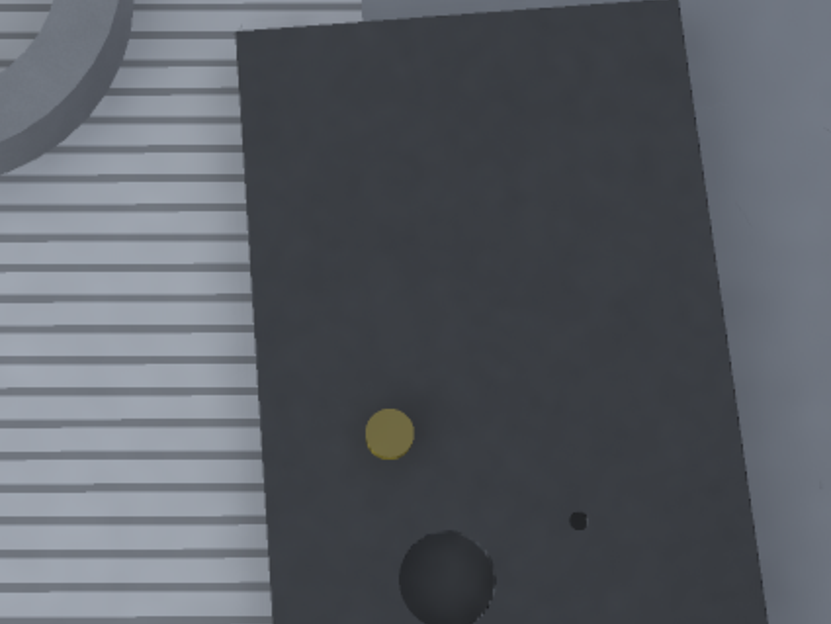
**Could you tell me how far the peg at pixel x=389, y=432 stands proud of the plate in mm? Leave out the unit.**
7

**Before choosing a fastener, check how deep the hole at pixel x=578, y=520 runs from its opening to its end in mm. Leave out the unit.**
4

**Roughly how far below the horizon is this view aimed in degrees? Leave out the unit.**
78

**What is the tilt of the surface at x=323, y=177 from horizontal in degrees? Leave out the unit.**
0

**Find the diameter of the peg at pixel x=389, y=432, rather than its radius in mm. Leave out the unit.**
13

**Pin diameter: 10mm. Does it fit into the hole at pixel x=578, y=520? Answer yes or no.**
No

